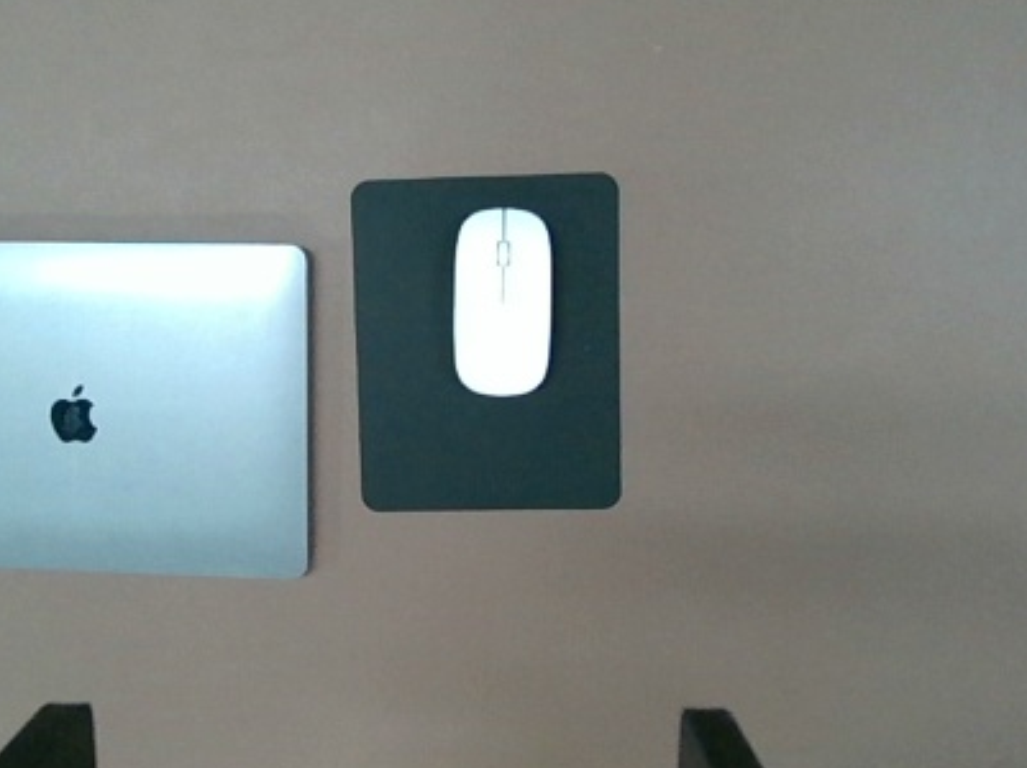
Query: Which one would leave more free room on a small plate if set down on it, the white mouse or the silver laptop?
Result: the white mouse
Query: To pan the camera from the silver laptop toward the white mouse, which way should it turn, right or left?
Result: right
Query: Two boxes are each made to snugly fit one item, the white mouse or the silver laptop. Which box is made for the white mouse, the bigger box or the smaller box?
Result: the smaller box
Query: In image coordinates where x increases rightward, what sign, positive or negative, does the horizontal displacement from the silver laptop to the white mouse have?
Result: positive
